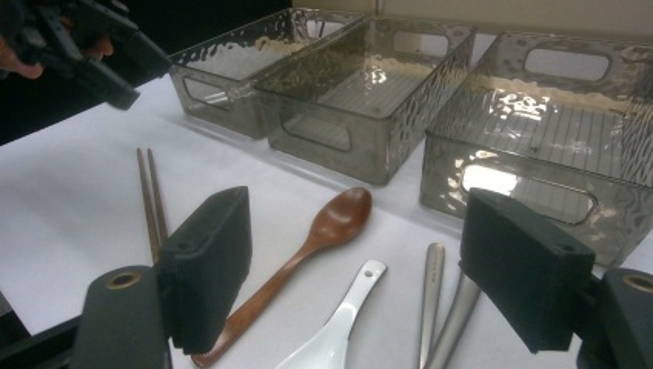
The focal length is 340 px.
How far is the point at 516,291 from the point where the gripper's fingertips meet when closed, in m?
0.05

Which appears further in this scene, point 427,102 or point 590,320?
point 427,102

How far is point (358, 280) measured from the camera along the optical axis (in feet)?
0.78

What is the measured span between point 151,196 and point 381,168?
0.23 m

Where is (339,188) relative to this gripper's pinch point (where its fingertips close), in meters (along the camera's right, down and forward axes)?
(0.004, -0.003, 0.217)

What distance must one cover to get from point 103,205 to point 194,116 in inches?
6.75

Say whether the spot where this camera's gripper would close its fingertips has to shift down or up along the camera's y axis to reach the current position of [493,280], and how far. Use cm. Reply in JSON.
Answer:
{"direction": "down", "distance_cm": 1.8}

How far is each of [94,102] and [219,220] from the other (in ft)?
2.05

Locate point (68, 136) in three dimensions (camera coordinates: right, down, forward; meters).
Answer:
(-0.349, -0.066, 0.450)

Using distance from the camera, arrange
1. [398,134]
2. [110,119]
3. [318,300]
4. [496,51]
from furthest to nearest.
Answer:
[110,119] → [496,51] → [398,134] → [318,300]

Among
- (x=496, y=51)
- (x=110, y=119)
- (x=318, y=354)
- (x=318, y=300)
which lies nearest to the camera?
(x=318, y=354)

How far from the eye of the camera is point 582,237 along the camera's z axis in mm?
230

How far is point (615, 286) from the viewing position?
0.06 m

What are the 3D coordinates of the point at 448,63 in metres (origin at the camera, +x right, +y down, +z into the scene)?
(0.135, -0.133, 0.365)

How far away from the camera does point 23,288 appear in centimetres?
27.1

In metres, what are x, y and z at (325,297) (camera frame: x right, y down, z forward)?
(0.000, 0.082, 0.243)

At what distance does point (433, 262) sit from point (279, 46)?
47.7cm

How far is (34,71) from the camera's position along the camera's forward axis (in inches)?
10.97

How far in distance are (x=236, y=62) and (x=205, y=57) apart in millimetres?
59

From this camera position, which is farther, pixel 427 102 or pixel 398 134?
pixel 427 102

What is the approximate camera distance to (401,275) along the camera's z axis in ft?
0.82

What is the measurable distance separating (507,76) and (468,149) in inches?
10.02

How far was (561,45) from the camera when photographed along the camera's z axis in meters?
0.38

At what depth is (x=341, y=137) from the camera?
1.090 ft

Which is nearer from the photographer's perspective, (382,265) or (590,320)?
(590,320)

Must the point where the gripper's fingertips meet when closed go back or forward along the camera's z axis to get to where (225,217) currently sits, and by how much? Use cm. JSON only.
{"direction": "back", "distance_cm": 3.2}

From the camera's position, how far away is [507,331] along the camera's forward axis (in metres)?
0.21
